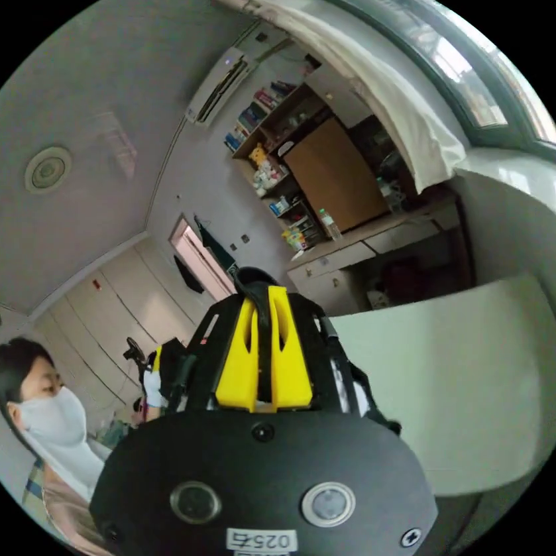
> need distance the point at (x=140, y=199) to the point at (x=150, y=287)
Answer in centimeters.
189.2 cm
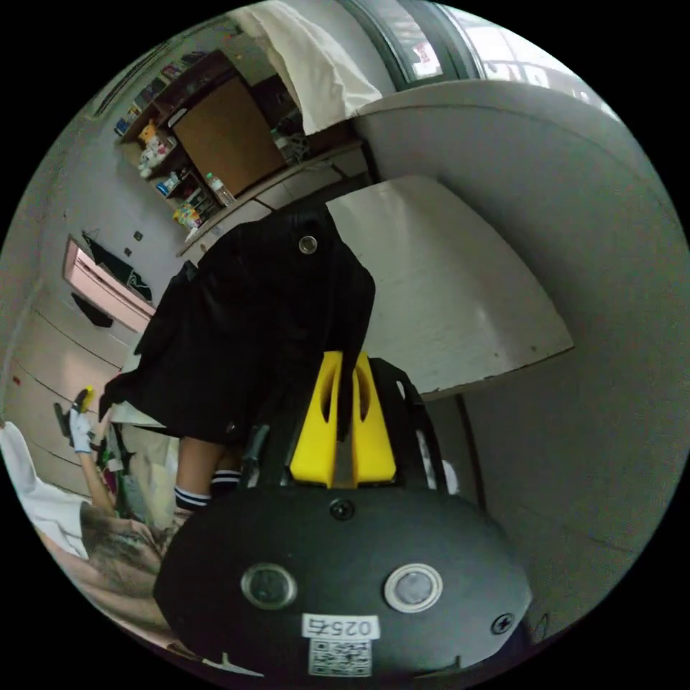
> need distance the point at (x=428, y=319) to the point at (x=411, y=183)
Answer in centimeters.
34.9 cm
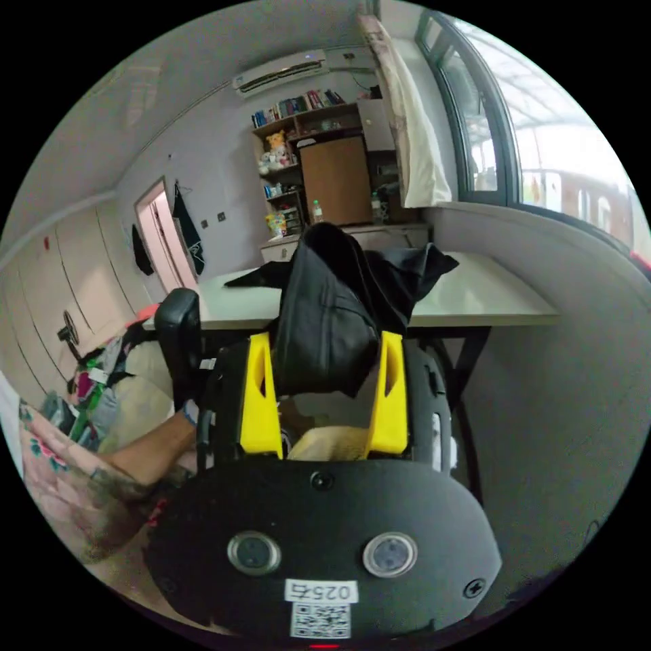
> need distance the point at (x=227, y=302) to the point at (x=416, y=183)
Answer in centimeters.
126.2 cm
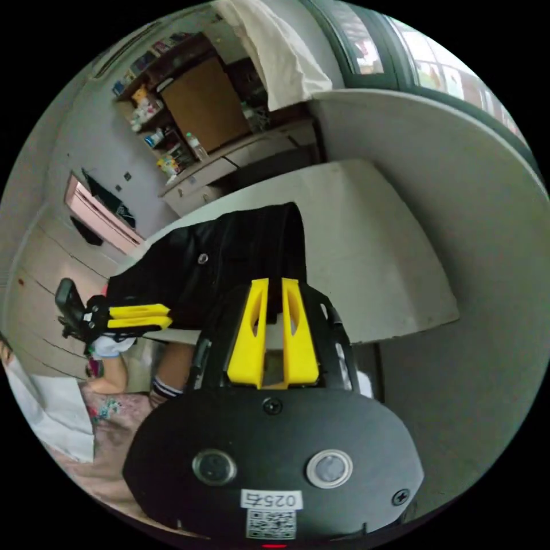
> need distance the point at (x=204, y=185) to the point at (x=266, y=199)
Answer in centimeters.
108.7 cm
